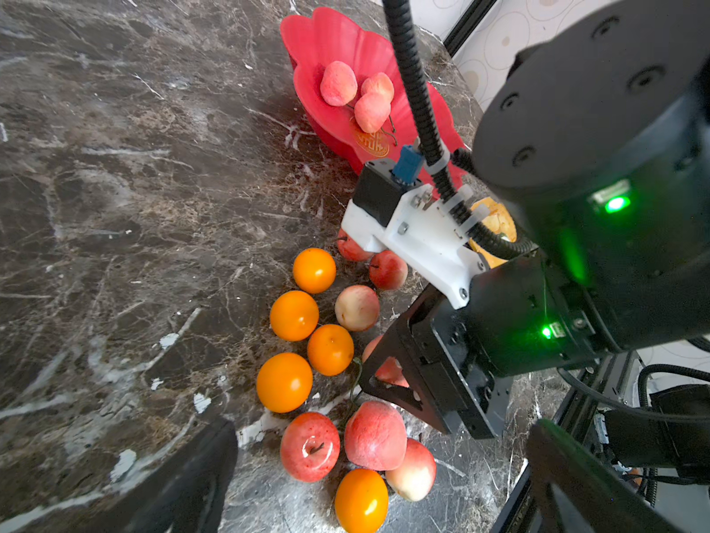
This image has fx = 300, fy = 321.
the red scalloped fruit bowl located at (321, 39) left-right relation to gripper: Left
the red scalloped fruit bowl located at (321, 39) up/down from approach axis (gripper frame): Up 150 mm
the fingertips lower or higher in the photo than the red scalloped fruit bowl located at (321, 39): Lower
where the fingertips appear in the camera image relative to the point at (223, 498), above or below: Above
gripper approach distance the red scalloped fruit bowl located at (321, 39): 353 mm
